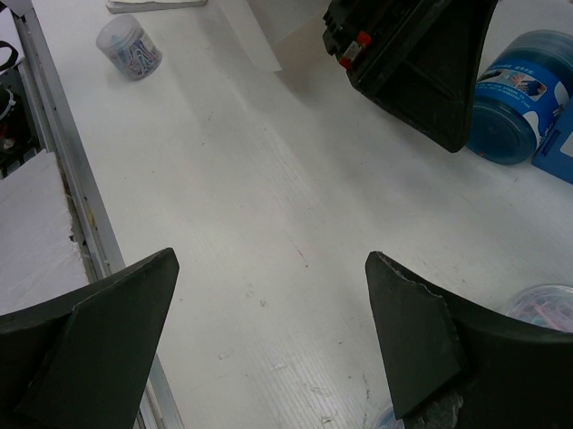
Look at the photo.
Operator: Distance of the blue jar @ (x=521, y=98) from the lens?
(A) 1165 mm
(B) 397 mm
(C) 232 mm
(D) 680 mm
Robot: (C)
Operator: What's the distance to the spot at pixel (x=255, y=419) from the camera position?
(A) 108 mm
(B) 69 mm
(C) 169 mm
(D) 265 mm
Robot: (D)
Operator: how far the spot at pixel (x=162, y=161) from the blue jar @ (x=521, y=98)
(A) 556 mm
(B) 338 mm
(C) 206 mm
Robot: (B)
Operator: Tell me how far into the scene the spot at pixel (x=545, y=293) sits, measured from the camera.
(A) 197 mm
(B) 117 mm
Robot: (A)
Operator: The spot at pixel (x=72, y=23) nearer to the lens than the spot at pixel (x=162, y=161)?
(A) Yes
(B) No
Robot: (B)
Operator: Range to the spot at pixel (x=306, y=299)?
(A) 483 mm
(B) 288 mm
Robot: (B)
Operator: Estimate the distance that separates the spot at pixel (x=72, y=23) and the spot at pixel (x=422, y=33).
(A) 639 mm
(B) 74 mm
(C) 311 mm
(D) 151 mm
Robot: (A)
Operator: Depth order question: does the spot at pixel (x=422, y=33) come after the spot at pixel (x=310, y=141) going away from the camera?
(A) Yes
(B) No
Robot: (B)
